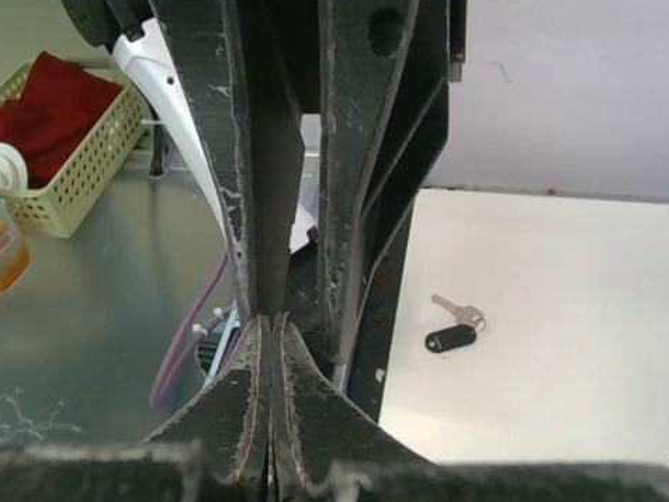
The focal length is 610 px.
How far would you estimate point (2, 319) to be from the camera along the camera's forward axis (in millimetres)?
632

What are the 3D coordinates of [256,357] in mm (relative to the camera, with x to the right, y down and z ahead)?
(-15, 20, 113)

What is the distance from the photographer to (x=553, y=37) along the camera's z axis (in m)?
0.64

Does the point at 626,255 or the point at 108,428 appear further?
the point at 626,255

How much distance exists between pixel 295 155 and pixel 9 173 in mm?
676

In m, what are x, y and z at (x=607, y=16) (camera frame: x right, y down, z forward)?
(0.262, -0.227, 0.615)

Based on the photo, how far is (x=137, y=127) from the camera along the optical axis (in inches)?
32.13

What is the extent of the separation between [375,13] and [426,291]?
51.8 centimetres

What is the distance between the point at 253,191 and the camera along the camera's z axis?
14.1 centimetres

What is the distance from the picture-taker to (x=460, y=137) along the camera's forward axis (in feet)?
2.45

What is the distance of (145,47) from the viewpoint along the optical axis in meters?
0.41

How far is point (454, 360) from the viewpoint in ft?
1.86

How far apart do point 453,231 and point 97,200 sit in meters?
0.44

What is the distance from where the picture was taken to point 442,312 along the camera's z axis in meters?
0.61

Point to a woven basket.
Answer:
(63,149)

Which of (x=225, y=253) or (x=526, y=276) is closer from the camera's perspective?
(x=526, y=276)

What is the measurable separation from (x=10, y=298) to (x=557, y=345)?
0.58 metres

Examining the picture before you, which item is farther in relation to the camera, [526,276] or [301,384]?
[526,276]
